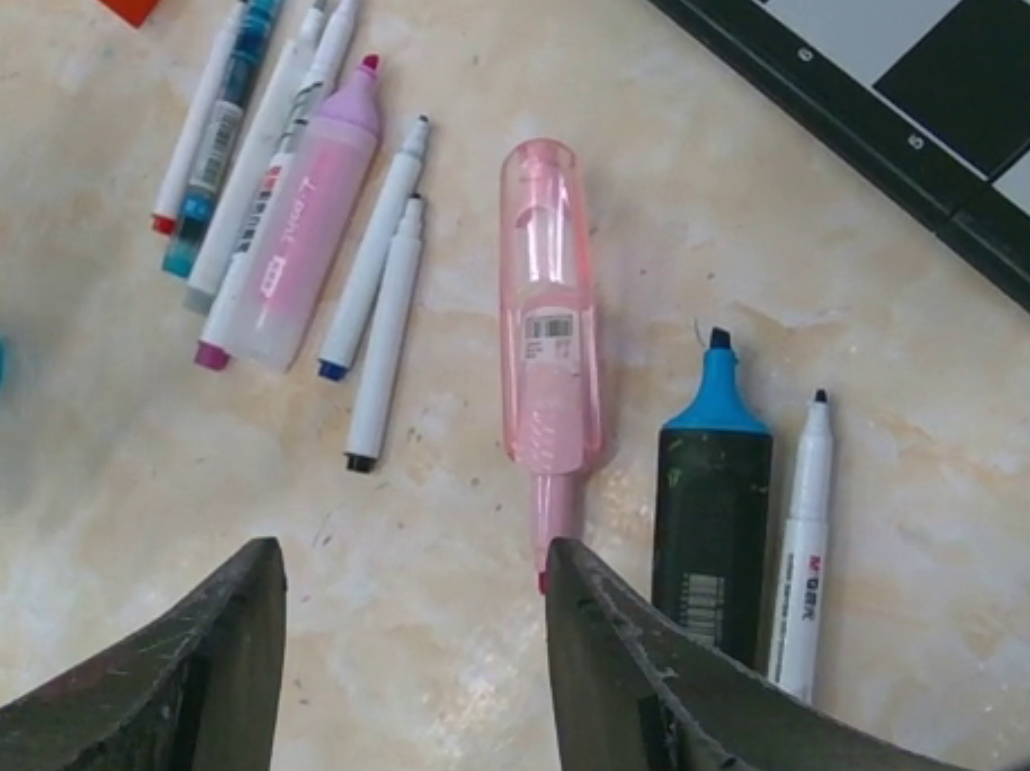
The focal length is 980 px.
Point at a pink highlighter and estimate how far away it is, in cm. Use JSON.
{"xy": [551, 364], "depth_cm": 25.7}
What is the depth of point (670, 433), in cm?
24.5
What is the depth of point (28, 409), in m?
0.346
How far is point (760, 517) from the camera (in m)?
0.237
